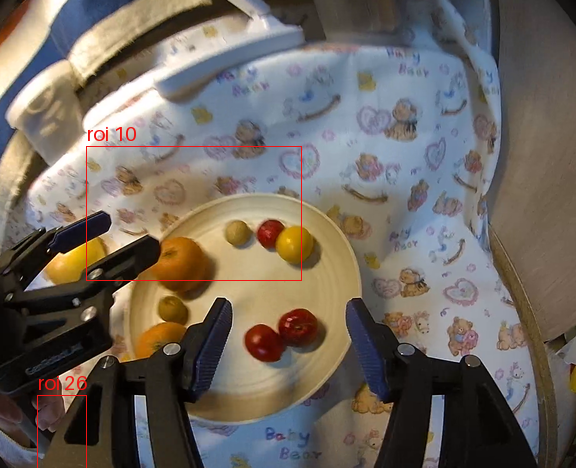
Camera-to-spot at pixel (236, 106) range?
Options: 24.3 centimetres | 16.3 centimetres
16.3 centimetres
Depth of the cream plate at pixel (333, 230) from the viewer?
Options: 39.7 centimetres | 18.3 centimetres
18.3 centimetres
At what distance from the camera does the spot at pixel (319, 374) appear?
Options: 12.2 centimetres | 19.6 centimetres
12.2 centimetres
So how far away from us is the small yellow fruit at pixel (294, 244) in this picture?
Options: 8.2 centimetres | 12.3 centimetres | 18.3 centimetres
18.3 centimetres
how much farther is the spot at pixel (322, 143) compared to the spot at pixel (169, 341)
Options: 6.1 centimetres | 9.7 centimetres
6.1 centimetres
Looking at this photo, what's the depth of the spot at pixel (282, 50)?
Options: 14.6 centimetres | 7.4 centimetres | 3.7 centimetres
14.6 centimetres
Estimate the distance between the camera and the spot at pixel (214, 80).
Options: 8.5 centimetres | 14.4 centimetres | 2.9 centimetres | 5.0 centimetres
14.4 centimetres
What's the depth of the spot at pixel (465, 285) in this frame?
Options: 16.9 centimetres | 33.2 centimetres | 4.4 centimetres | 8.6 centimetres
16.9 centimetres
